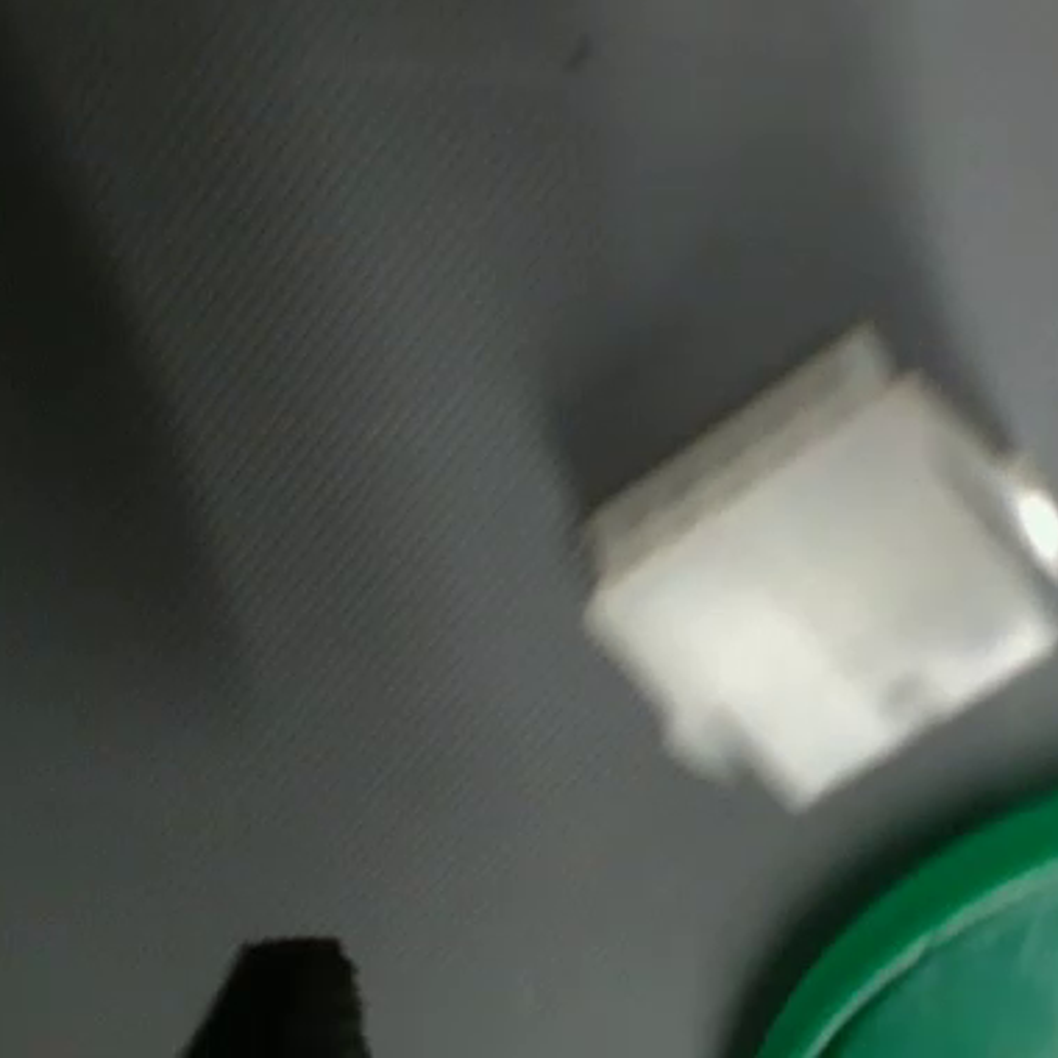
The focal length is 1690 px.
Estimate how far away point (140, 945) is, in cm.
13.9
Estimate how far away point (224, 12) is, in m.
0.11
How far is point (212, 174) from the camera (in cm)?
11.1
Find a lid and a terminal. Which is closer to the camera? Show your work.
Lid: at (1031, 961), depth ≈ 14.6 cm
Terminal: at (822, 572), depth ≈ 11.8 cm
Depths: 11.8 < 14.6
Answer: terminal
